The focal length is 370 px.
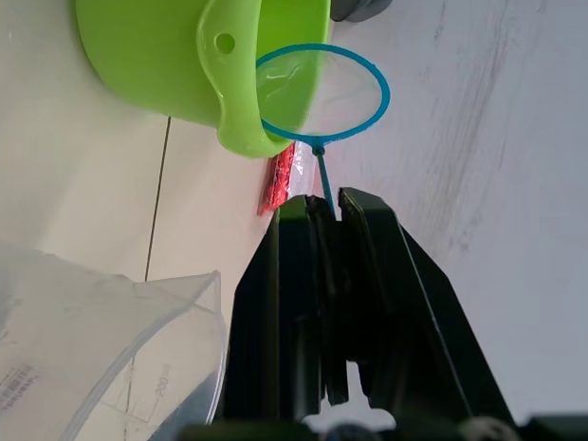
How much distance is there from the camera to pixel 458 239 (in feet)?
2.04

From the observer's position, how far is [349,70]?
193 millimetres

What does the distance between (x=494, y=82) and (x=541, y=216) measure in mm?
229

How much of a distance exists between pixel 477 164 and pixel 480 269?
0.17 m

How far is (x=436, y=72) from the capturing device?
0.61 meters

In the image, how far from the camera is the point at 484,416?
0.05 metres

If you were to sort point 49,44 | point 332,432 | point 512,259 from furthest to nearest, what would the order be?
point 512,259 > point 49,44 > point 332,432

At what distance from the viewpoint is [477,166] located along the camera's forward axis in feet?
1.99

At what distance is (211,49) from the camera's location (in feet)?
0.41

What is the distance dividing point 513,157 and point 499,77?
0.13m

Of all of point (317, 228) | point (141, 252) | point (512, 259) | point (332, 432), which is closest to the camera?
point (332, 432)

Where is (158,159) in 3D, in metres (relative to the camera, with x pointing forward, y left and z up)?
(0.238, 0.087, 0.039)

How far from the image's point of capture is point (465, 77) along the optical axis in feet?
1.98

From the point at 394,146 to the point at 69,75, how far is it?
550 millimetres

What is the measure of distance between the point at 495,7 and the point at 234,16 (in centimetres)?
64.9

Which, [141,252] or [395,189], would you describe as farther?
[395,189]

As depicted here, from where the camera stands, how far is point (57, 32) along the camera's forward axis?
15.1 cm

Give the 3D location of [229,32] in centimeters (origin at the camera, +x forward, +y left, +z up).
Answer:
(12.3, 2.2, 6.3)

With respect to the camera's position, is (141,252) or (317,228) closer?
(317,228)

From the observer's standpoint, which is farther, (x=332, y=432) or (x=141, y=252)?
(x=141, y=252)

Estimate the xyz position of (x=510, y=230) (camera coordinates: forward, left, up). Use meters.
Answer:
(0.596, -0.352, -0.017)

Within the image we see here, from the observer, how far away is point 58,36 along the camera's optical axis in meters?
0.15

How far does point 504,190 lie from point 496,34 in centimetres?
25.3
